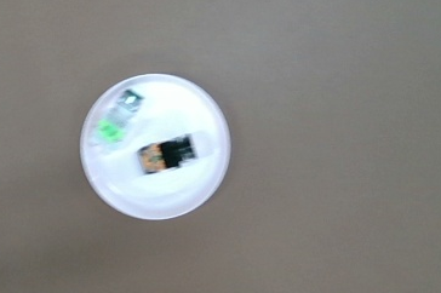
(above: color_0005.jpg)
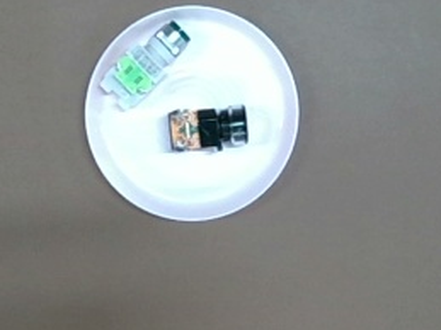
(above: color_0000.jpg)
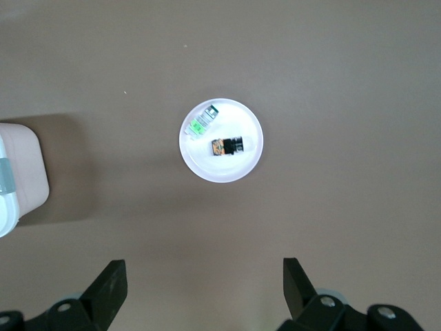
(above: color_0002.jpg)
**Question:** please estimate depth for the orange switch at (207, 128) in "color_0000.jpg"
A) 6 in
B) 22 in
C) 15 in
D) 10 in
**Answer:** B

